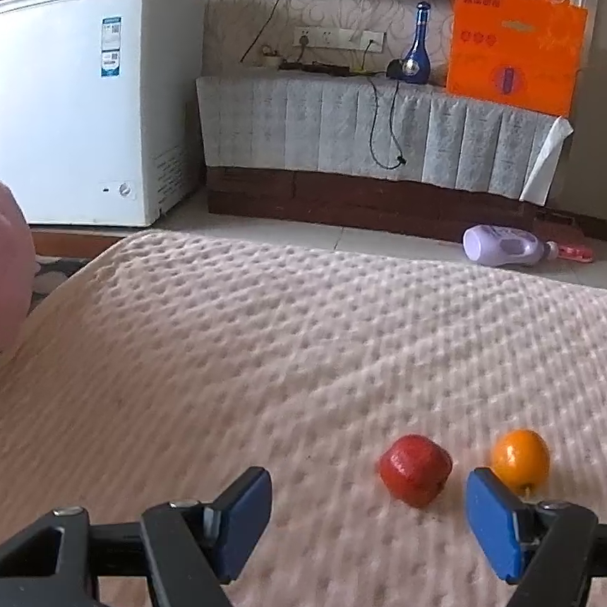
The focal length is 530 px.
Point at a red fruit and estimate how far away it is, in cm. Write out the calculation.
Pixel: (416, 466)
Opposite edges: (394, 497), (433, 442)
Apparent span = √((433 − 394)² + (497 − 442)²) = 67 px
Physical span ≈ 3.4 cm
Depth = focal length × physical span ÷ apparent span = 530 × 3.4 ÷ 67 = 26.9 cm
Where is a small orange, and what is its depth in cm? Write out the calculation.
Pixel: (521, 459)
Opposite edges: (511, 430), (529, 489)
Apparent span = √((529 − 511)² + (489 − 430)²) = 62 px
Physical span ≈ 3.3 cm
Depth = focal length × physical span ÷ apparent span = 530 × 3.3 ÷ 62 = 28.2 cm
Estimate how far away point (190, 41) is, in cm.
159.7
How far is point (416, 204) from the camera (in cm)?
171.3
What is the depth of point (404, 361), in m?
0.36
